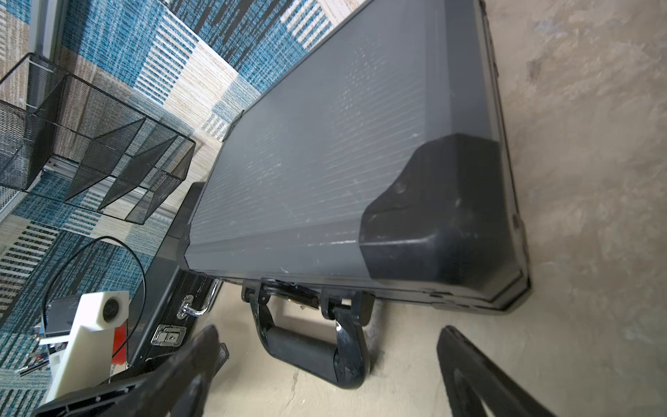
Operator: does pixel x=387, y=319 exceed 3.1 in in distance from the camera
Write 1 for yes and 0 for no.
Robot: 1
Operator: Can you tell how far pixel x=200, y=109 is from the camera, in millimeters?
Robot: 582
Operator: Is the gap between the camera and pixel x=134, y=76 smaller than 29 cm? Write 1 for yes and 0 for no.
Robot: 0
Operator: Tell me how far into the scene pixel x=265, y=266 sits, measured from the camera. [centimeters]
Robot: 15.3
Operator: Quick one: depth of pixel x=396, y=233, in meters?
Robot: 0.091
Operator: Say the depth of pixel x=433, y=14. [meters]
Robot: 0.139
